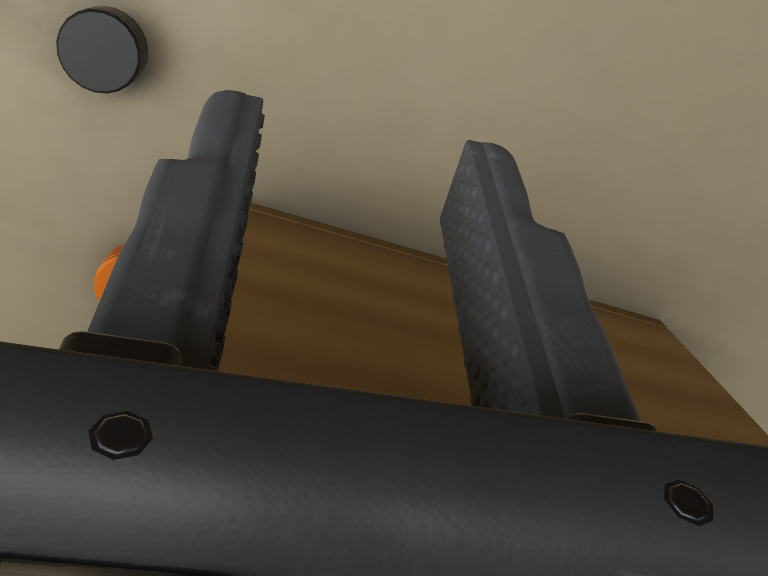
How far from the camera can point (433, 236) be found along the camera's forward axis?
12.74 inches

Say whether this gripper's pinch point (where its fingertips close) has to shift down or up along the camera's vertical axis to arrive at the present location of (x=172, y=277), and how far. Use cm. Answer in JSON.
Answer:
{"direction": "down", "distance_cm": 2.5}

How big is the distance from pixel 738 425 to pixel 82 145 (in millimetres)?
273

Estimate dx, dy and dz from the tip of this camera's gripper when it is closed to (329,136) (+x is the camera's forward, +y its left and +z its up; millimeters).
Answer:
(150, 17, 36)

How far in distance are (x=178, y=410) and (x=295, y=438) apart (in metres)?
0.010

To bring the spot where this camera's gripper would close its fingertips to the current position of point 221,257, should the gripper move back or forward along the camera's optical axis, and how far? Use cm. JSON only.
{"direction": "back", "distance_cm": 5.0}

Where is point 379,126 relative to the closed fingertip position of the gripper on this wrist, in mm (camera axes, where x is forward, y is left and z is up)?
(150, -4, 40)

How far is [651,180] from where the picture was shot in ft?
1.058

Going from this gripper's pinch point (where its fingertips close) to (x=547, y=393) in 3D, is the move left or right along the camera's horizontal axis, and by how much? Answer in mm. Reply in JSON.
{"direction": "right", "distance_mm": 27}

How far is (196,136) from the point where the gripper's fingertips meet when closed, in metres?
0.037

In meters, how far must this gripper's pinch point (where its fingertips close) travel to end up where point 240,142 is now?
0.032

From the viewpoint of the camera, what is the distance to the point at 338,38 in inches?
11.20

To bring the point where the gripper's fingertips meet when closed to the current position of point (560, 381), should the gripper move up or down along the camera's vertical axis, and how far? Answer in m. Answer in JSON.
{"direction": "down", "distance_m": 0.038}

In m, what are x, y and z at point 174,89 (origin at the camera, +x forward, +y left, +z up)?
(0.287, 0.082, 0.078)

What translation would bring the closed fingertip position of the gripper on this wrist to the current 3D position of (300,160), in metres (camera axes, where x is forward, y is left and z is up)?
(0.153, 0.029, 0.027)

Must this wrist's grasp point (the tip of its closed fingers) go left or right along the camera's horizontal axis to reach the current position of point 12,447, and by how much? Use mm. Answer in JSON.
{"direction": "left", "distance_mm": 23}

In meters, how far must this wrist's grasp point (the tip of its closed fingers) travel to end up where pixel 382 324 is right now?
0.102

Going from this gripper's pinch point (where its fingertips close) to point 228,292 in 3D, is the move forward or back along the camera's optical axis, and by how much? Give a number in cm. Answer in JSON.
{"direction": "back", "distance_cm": 5.2}

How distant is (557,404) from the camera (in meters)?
0.093

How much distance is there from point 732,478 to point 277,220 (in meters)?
0.245
